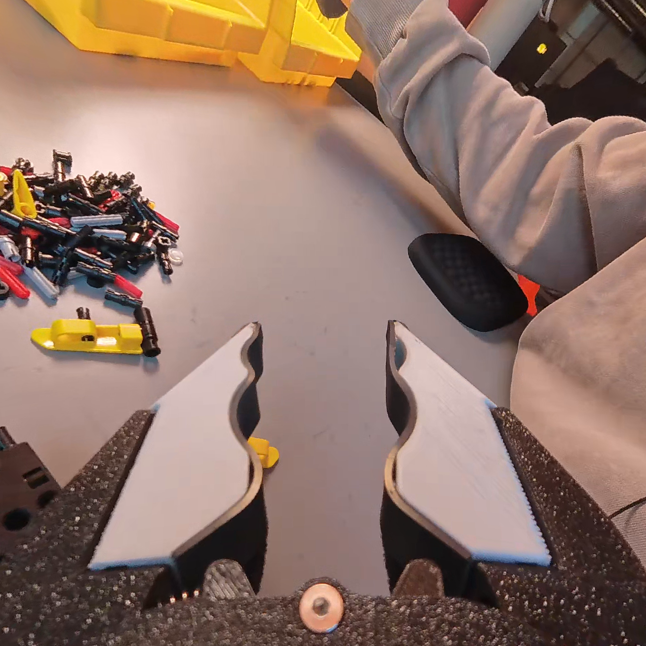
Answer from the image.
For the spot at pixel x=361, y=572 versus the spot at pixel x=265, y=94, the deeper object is the spot at pixel x=265, y=94.
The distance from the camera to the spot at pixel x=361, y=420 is 8.8 inches.
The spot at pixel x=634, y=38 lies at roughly 191.1 inches from the camera.
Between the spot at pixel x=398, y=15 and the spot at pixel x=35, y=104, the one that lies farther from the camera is the spot at pixel x=398, y=15.
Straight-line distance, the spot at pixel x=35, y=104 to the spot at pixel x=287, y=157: 8.0 inches.
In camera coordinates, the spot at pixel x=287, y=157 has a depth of 15.6 inches.
